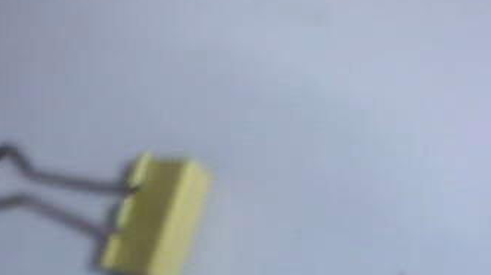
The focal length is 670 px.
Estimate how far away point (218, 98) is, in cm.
15.0
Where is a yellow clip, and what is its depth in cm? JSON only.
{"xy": [156, 223], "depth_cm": 13.6}
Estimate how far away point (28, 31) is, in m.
0.153
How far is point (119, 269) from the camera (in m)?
0.138
